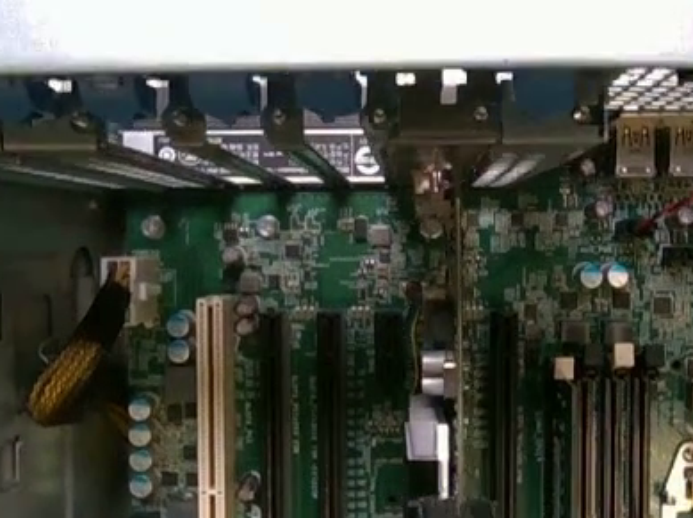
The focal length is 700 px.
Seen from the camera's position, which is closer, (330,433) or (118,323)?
(118,323)

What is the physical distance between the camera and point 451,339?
188 millimetres

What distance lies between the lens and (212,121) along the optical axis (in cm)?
14.9

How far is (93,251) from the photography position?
0.253 metres

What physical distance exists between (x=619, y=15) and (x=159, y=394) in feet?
0.698

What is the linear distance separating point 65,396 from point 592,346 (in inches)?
6.37

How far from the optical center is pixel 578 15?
98 mm

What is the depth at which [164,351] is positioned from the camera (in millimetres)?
261

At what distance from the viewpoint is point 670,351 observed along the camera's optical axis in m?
0.243

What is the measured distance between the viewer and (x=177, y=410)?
10.28 inches

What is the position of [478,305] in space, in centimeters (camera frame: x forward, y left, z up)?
(25.0, -4.8, -1.7)

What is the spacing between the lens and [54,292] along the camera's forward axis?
8.98 inches

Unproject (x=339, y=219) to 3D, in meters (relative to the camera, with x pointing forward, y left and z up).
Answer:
(0.255, 0.002, 0.014)

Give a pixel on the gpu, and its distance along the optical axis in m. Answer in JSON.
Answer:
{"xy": [432, 360], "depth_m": 0.191}

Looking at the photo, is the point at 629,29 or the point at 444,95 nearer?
the point at 629,29

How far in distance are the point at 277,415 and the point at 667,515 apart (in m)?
0.145

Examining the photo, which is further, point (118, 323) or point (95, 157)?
point (118, 323)

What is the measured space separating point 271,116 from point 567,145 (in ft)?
0.200
